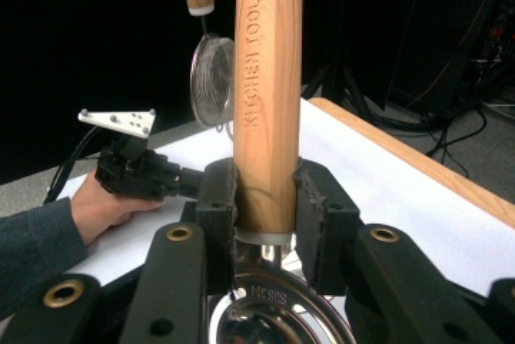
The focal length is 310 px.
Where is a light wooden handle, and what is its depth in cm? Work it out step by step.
Position in the image: (268, 17)
Edge pixels: (235, 116), (298, 117)
Span in the image = √((298 - 235)² + (117 - 116)²) = 63 px
Physical span ≈ 2.0 cm
Distance = focal length · physical span / span in the image = 310 · 2.0 / 63 = 9.8 cm
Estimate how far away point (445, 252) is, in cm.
35.6
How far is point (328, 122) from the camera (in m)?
0.57
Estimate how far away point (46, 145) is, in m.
1.25
